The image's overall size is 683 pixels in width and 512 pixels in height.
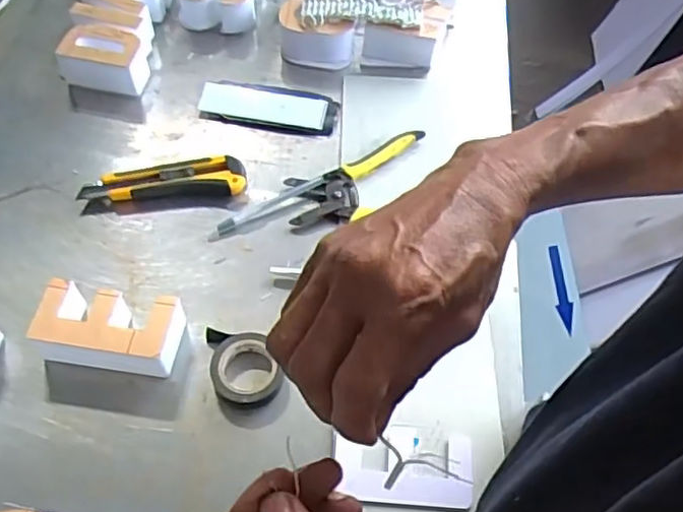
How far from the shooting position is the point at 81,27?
0.718 m

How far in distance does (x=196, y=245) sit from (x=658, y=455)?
18.29 inches

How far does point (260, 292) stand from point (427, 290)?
0.356m

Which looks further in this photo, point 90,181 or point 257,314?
point 90,181

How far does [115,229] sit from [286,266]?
169 millimetres

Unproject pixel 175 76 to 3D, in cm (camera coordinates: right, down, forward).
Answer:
(-18.5, -20.0, 73.4)

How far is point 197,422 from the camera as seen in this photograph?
0.537 m

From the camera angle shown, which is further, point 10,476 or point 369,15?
point 369,15

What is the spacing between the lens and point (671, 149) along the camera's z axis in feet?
1.153

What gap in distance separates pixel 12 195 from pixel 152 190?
13.7 centimetres

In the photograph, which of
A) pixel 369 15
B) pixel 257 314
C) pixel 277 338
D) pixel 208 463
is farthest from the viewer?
pixel 369 15

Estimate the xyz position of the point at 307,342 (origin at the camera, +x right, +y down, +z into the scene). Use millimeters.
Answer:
(-14, 37, 280)

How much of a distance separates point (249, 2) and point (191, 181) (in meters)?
0.253

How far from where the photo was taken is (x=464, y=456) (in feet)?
1.731

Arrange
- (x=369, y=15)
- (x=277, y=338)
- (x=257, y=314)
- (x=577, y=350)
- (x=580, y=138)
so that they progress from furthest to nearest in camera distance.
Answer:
(x=577, y=350) > (x=369, y=15) > (x=257, y=314) > (x=580, y=138) > (x=277, y=338)

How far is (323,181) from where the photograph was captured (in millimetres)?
658

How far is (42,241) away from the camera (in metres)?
0.623

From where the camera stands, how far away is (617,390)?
314 millimetres

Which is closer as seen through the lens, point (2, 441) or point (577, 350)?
point (2, 441)

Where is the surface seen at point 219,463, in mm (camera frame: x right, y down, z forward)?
(-96, 163, 514)

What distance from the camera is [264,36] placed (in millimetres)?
789

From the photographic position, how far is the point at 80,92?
72.8 cm

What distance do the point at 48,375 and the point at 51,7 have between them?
19.14 inches
